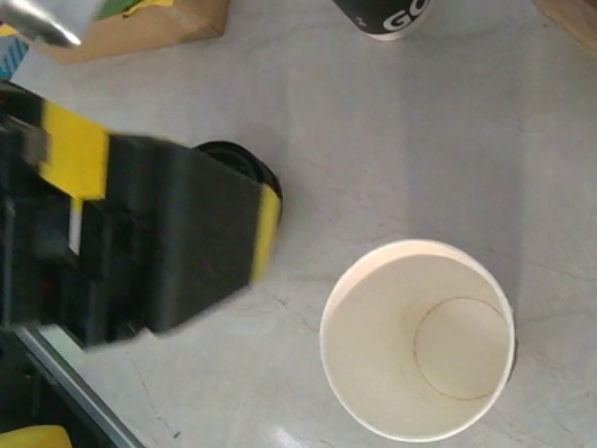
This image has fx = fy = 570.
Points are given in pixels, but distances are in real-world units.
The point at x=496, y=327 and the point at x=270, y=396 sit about 16.1 cm from each other.
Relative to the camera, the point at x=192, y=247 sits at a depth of 17.5 cm.
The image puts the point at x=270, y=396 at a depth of 38.9 cm.
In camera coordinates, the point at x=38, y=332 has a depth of 51.6 cm.
